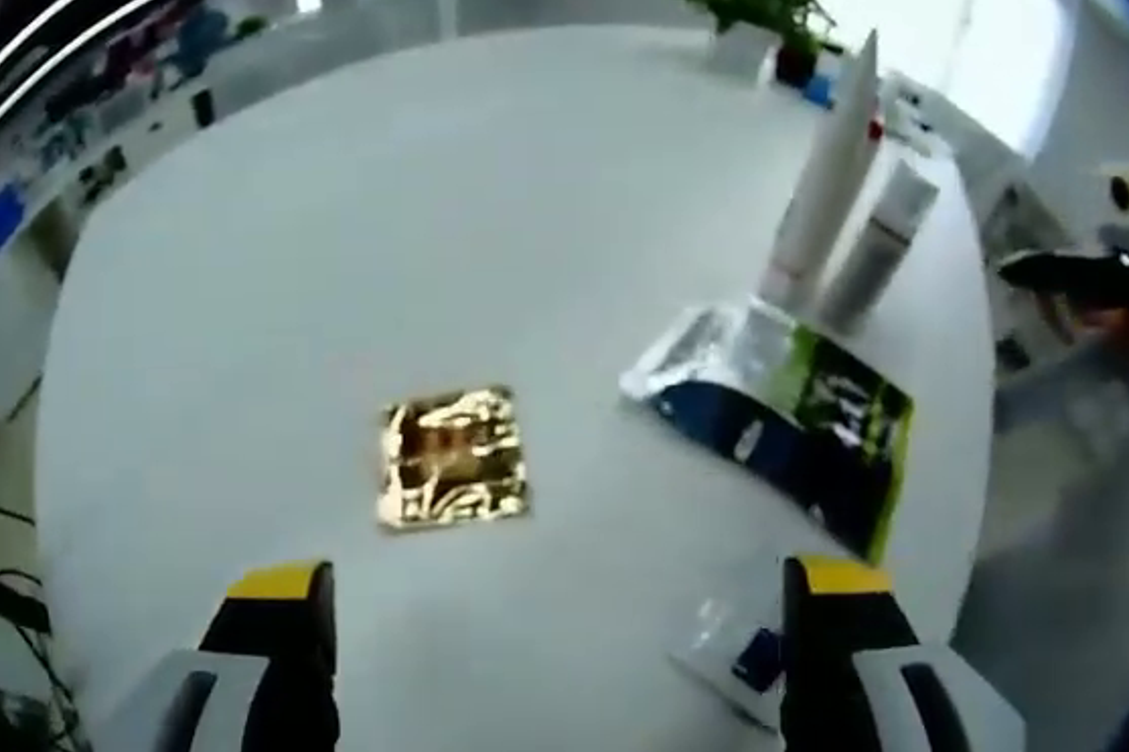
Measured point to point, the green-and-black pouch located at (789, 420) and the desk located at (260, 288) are 33.2 centimeters apart.
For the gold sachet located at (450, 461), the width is 6.2 centimeters.
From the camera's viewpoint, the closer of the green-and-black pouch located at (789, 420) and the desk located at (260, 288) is the green-and-black pouch.
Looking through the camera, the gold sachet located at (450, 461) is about 17.9 centimeters away.
